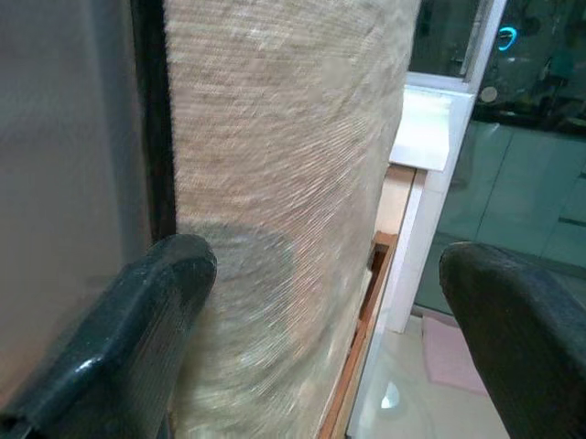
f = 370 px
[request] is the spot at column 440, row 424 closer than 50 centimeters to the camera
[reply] no
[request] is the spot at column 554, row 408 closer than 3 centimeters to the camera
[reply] no
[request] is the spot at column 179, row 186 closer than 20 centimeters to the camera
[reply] yes
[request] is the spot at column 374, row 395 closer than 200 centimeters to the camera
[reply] yes
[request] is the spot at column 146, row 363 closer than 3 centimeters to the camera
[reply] no
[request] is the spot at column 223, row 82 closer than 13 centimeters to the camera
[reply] yes
